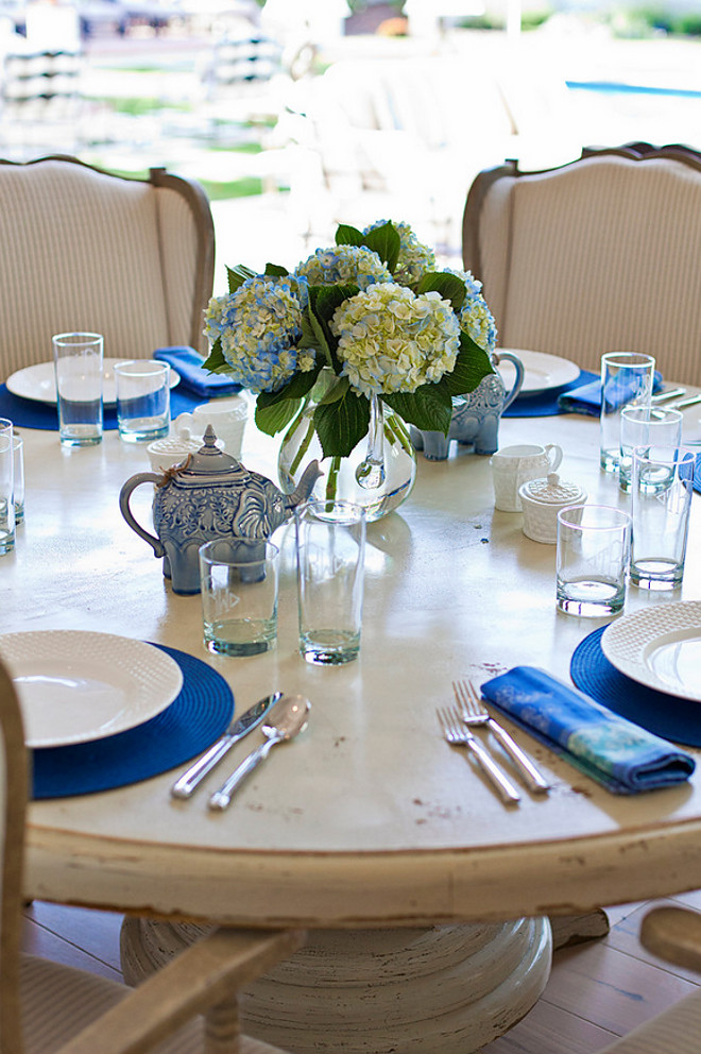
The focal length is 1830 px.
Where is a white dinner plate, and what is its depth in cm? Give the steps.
Location: (46, 383)
Edge pixels: (5, 383), (180, 376)
Size in pixels = sqrt((180 - 5)^2 + (383 - 376)^2) = 175 px
True size: about 24.6 cm
Distance from the camera = focal length * true size / size in pixels = 1830 * 24.6 / 175 = 257.2 cm
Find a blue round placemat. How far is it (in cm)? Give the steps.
Location: (142, 740)
Edge pixels: (34, 797), (232, 693)
Size in pixels = sqrt((232 - 34)^2 + (797 - 693)^2) = 224 px
True size: about 19.7 cm
Distance from the camera = focal length * true size / size in pixels = 1830 * 19.7 / 224 = 160.9 cm
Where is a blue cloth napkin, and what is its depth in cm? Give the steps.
Location: (587, 732)
Edge pixels: (492, 679), (681, 781)
Size in pixels = sqrt((681 - 492)^2 + (781 - 679)^2) = 215 px
True size: about 18.7 cm
Distance from the camera = focal length * true size / size in pixels = 1830 * 18.7 / 215 = 159.2 cm
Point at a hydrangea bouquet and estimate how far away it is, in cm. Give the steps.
Location: (354, 335)
Edge pixels: (211, 343), (494, 326)
Size in pixels = sqrt((494 - 211)^2 + (343 - 326)^2) = 284 px
True size: about 29.6 cm
Distance from the camera = focal length * true size / size in pixels = 1830 * 29.6 / 284 = 190.7 cm
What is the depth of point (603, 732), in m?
1.58
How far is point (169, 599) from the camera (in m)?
1.88
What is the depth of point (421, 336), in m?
1.87
